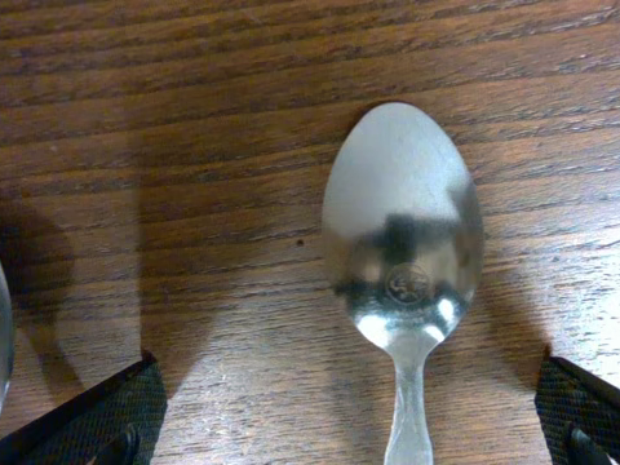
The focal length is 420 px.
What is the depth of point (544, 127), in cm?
7.5
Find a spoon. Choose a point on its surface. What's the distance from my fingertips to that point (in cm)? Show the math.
Where the fingertips would meet: pixel (349, 381), depth ≈ 9.5 cm
Spoon: pixel (402, 234), depth ≈ 7.5 cm
Forward = object depth − fingertip depth = 7.5 − 9.5 = -2.0 cm
Right of the fingertips ≈ 1.0 cm
Down from the fingertips ≈ -3.4 cm
Straight-line distance = √(forward² + right² + down²) = √((-2.0)² + 1.0² + (-3.4)²) = 4.1 cm
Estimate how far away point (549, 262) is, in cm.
8.5
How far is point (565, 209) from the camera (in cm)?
8.1
